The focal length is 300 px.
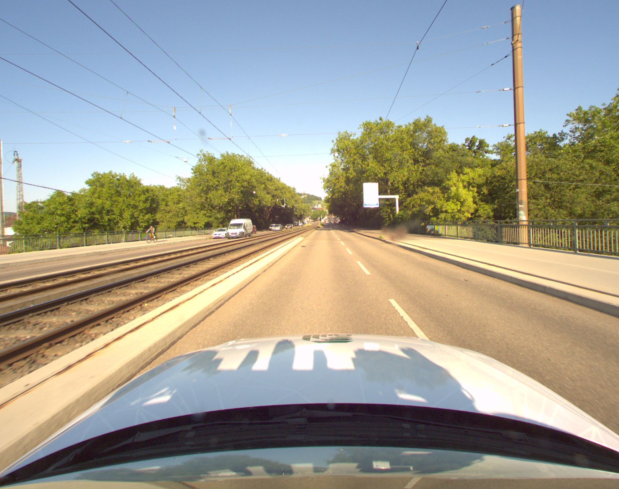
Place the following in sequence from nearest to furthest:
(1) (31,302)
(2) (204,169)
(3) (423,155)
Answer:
1. (1) (31,302)
2. (3) (423,155)
3. (2) (204,169)

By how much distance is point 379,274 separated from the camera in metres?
8.80

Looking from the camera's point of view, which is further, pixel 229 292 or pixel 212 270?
pixel 212 270

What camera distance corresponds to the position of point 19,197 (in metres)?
38.7

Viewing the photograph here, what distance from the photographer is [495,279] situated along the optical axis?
763 centimetres

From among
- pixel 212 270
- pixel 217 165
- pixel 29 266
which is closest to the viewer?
pixel 212 270

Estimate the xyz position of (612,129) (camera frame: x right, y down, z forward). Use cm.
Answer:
(2455, -917, 2271)

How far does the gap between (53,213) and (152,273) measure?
28.7 m

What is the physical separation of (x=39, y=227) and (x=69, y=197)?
5475mm

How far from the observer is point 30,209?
3131 centimetres

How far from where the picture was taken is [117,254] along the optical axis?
21.8m

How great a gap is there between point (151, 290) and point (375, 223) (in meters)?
48.7

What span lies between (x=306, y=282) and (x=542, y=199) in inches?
790

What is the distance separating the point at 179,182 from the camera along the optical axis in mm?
57567

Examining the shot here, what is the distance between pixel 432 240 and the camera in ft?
64.5

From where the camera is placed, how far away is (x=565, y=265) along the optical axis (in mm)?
8048

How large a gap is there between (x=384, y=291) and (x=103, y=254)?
902 inches

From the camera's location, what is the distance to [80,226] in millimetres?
32429

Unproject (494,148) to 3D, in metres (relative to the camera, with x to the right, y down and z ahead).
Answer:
(19.86, -10.18, 30.87)

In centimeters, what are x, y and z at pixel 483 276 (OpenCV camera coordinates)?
(468, 85, 806)

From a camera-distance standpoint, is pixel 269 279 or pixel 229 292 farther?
pixel 269 279

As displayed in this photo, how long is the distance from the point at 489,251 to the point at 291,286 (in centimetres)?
911

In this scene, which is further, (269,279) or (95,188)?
(95,188)
